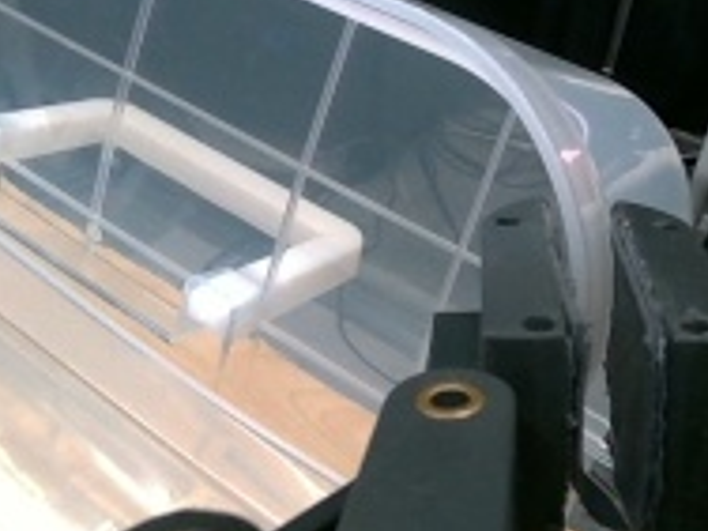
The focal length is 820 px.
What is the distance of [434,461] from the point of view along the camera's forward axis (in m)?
0.06

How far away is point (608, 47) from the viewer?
1.93 m

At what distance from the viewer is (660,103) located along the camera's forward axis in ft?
6.29

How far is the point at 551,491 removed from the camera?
8.1 cm

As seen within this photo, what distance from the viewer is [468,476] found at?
0.06 m

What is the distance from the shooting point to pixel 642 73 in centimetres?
189.6

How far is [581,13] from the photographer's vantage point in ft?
6.32

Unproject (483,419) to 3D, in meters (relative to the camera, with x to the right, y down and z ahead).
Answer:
(0.011, 0.013, 0.068)

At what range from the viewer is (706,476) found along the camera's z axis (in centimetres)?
7.6

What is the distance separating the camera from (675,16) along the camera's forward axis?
5.825 feet
